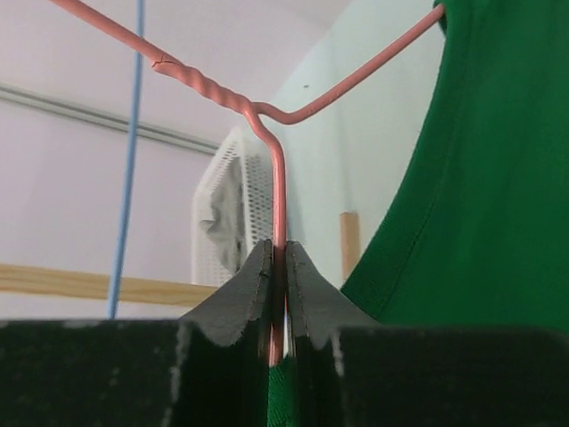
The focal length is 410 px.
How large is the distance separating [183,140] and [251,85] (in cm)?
27.3

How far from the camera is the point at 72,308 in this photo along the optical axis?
0.823m

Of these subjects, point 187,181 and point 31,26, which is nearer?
point 31,26

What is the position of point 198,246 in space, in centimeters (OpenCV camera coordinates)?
(-18.9, 7.2, 90.2)

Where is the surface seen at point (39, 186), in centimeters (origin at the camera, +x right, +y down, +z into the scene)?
(-52.7, -5.8, 87.4)

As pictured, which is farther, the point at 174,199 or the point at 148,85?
the point at 174,199

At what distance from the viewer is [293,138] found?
0.811 meters

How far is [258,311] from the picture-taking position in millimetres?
84

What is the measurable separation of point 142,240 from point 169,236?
0.217 feet

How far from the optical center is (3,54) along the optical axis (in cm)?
80.6

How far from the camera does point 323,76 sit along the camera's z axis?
0.755 meters

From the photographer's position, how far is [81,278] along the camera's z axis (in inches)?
14.49

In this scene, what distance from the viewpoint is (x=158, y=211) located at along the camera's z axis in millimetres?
999

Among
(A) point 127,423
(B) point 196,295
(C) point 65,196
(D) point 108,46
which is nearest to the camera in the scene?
(A) point 127,423

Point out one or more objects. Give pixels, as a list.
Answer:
- t-shirt (510, 161)
- pink hanger (279, 182)

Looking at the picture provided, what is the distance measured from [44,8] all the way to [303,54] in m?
0.482

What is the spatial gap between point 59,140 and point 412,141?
79.9 centimetres

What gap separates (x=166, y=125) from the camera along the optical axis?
104.4 cm
